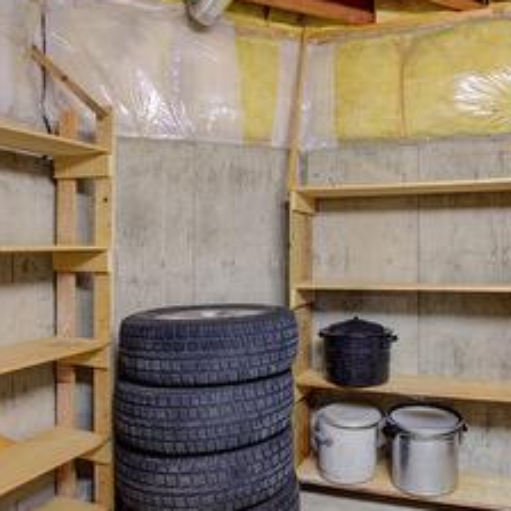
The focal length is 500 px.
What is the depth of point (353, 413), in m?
2.490
